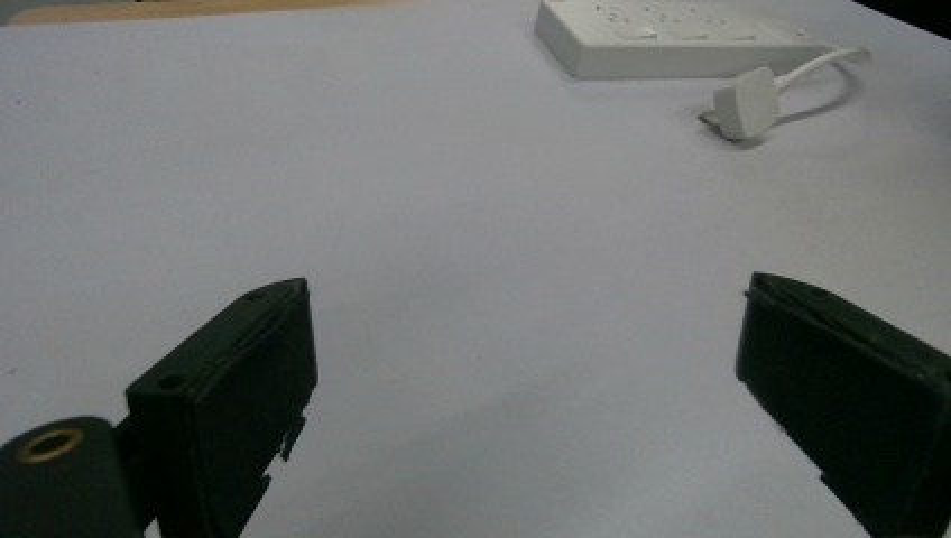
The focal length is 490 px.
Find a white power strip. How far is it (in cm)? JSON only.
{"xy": [613, 39], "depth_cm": 34.2}
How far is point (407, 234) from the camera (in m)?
0.22
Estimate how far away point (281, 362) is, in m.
0.08
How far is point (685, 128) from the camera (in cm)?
31.4
